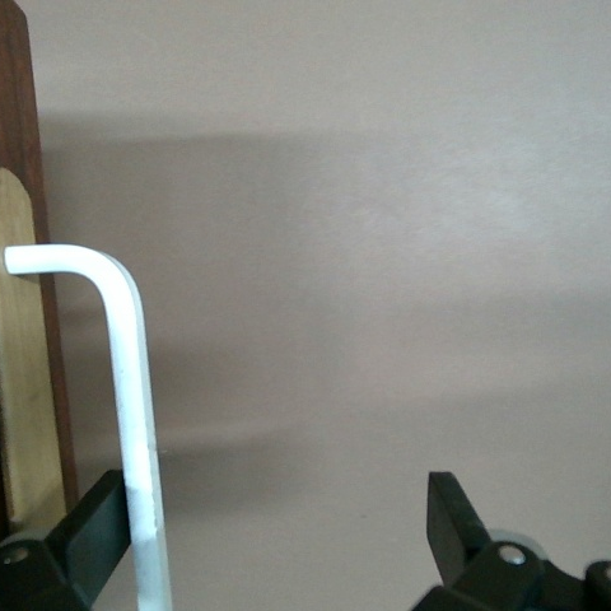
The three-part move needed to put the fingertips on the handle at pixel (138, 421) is 4 cm left, 4 cm up and 3 cm back.
